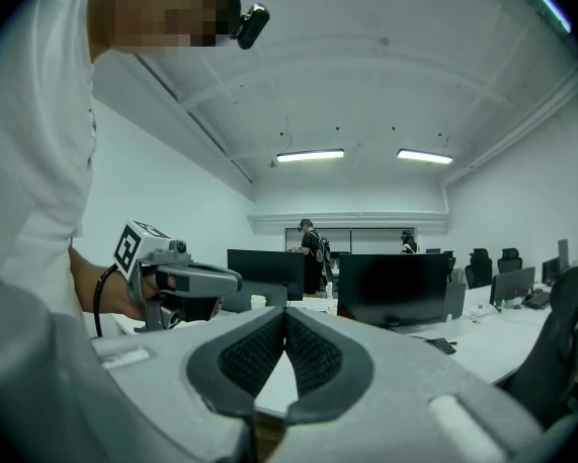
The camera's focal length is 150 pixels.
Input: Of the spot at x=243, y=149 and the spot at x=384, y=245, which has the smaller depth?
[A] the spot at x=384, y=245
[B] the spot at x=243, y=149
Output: B
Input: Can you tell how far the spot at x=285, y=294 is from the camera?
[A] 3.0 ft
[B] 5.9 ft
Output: A
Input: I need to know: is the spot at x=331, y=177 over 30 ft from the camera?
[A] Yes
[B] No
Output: B
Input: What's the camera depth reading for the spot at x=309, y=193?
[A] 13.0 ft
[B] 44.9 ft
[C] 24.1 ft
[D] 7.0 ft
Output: A
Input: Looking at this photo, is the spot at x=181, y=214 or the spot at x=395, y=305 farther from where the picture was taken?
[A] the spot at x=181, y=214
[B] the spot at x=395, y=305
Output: A
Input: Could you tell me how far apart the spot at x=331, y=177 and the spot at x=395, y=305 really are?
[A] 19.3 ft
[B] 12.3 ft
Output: B
